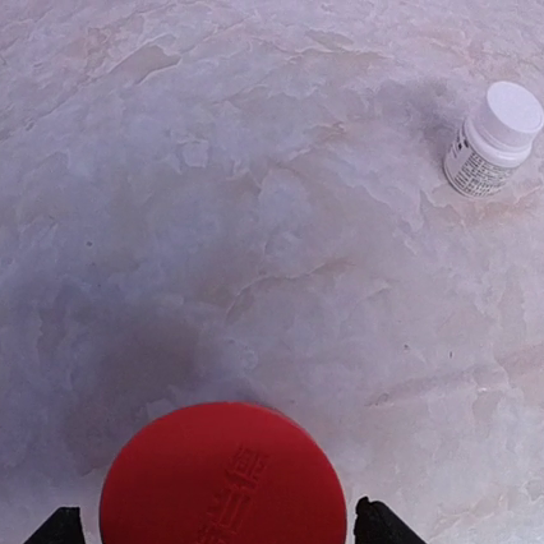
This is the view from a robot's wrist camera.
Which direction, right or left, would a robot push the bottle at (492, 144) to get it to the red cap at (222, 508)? Left.
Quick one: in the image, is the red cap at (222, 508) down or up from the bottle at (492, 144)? Down.
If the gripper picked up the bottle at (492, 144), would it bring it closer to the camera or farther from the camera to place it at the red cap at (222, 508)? Closer.
